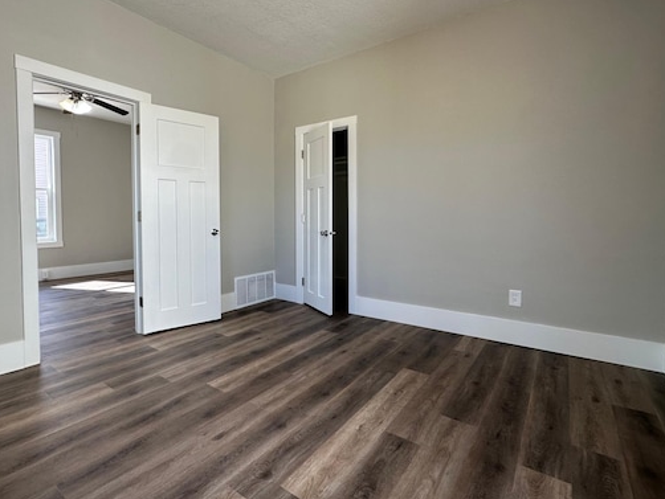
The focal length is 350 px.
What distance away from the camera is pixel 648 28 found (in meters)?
2.36

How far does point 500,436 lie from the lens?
5.89 feet

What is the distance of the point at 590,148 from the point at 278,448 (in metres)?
2.80

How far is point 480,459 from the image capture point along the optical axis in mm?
1620

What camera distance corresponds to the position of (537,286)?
2869 mm

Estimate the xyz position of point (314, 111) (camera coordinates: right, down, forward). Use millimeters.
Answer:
(-217, -1579, 3920)

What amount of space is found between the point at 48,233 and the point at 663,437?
7.17 meters

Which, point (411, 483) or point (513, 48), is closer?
point (411, 483)

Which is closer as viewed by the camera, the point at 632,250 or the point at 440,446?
the point at 440,446

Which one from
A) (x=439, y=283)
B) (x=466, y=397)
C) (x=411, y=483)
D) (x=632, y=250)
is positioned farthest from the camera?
(x=439, y=283)

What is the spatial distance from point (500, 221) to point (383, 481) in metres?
2.21

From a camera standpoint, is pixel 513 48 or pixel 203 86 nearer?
pixel 513 48

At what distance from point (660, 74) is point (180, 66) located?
3.73m

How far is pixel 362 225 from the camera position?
3685mm

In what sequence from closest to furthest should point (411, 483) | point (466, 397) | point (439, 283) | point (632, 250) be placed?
point (411, 483) < point (466, 397) < point (632, 250) < point (439, 283)

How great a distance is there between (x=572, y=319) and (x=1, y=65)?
4.36 meters

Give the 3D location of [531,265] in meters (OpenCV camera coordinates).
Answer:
(1.55, 0.11, 2.88)

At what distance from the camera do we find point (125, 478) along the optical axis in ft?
4.68

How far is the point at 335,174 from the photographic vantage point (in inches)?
201

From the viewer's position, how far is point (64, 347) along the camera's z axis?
272 centimetres

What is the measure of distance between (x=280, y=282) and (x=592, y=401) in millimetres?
3160

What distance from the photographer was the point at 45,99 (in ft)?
15.6

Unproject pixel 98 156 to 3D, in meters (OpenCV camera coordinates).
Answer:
(-4.11, -1.63, 5.83)
